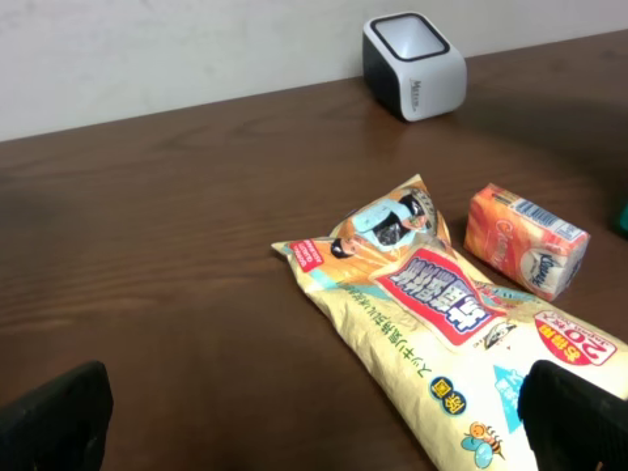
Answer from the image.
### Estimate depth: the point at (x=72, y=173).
Approx. 46.3 centimetres

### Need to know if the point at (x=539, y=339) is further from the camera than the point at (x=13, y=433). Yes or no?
Yes

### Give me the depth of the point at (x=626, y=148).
Approx. 42.4 centimetres

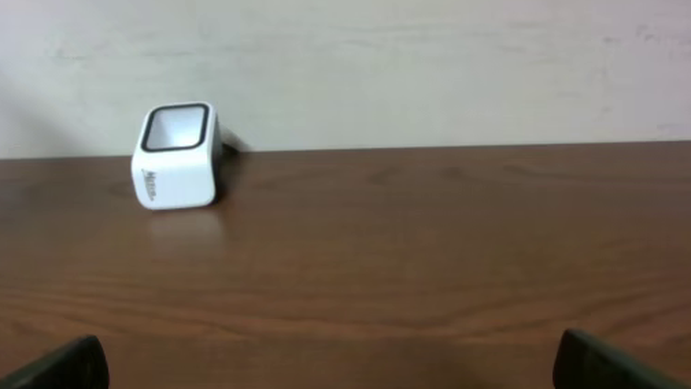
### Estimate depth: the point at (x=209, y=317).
Approx. 34.1 centimetres

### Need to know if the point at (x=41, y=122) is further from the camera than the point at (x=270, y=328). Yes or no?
Yes

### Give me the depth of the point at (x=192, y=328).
Approx. 33.1 centimetres

